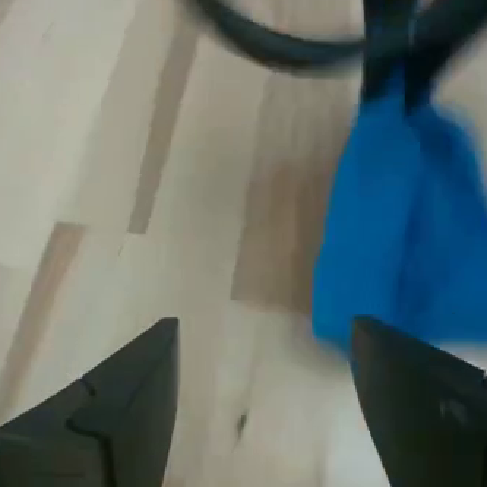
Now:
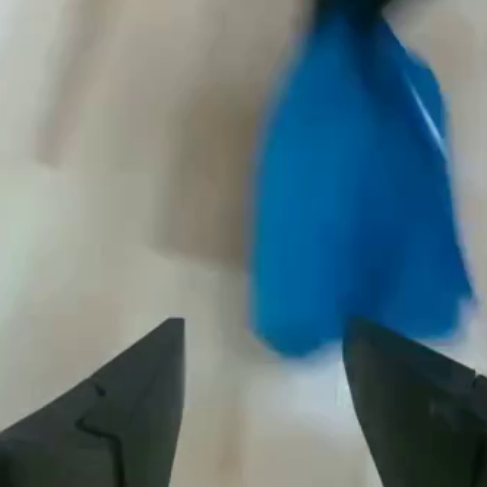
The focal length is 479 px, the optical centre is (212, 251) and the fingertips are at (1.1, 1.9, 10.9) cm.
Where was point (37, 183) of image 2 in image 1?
[134, 250]
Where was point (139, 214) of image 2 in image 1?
[218, 269]
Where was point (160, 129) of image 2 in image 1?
[231, 200]
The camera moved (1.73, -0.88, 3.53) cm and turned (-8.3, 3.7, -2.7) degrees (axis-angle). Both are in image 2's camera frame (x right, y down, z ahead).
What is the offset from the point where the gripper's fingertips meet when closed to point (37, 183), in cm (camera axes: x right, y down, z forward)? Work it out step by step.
In image 1: (134, 250)
Lens distortion: small
Without the rotation = (134, 250) rotated by (8.3, -3.7, 2.7) degrees = (103, 175)
Shift in x = 103 - 37 = 66 px
Pixels from centre = 103 - 212 = -109 px
Depth = (focal length * move right - pixels from centre * move ahead) / shift = (479 * 1.73 - (-109) * 3.53) / 66 = (828.67 - (-384.77)) / 66 = 1213.44 / 66 = 18.4 cm
Right of the camera = (x - centre x) * depth / focal length = (37 - 212) * 18.4 / 479 = -6.7 cm
Down from the camera = (y - centre y) * depth / focal length = (183 - 251) * 18.4 / 479 = -2.6 cm
Offset = (right, down, depth) - fingertips = (-6.7, -2.6, 18.4) - (1.1, 1.9, 10.9) = (-7.8, -4.5, 7.5) cm
If I closed now, would that point be between the fingertips? no
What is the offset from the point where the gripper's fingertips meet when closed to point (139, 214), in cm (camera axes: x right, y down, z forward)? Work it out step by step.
In image 1: (218, 269)
Lens distortion: small
Without the rotation = (218, 269) rotated by (8.3, -3.7, 2.7) degrees = (188, 199)
Shift in x = 188 - 139 = 49 px
Pixels from centre = 188 - 212 = -24 px
Depth = (focal length * move right - pixels from centre * move ahead) / shift = (479 * 1.73 - (-24) * 3.53) / 49 = (828.67 - (-84.72)) / 49 = 913.39 / 49 = 18.6 cm
Right of the camera = (x - centre x) * depth / focal length = (139 - 212) * 18.6 / 479 = -2.8 cm
Down from the camera = (y - centre y) * depth / focal length = (214 - 251) * 18.6 / 479 = -1.4 cm
Offset = (right, down, depth) - fingertips = (-2.8, -1.4, 18.6) - (1.1, 1.9, 10.9) = (-3.9, -3.3, 7.7) cm
If I closed now, would that point be between the fingertips? no
